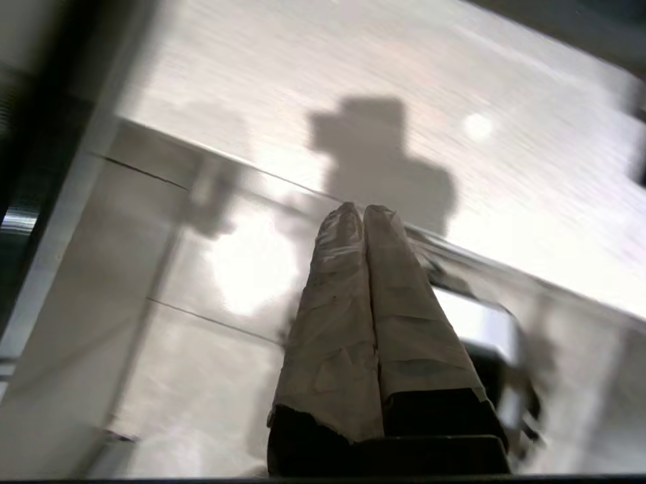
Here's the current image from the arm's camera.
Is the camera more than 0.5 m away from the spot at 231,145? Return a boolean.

False

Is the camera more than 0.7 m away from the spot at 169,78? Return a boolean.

False

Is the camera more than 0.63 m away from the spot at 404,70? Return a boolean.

False

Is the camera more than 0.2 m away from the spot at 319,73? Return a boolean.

True

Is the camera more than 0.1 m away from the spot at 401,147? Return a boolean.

True

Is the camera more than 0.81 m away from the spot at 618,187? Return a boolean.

False

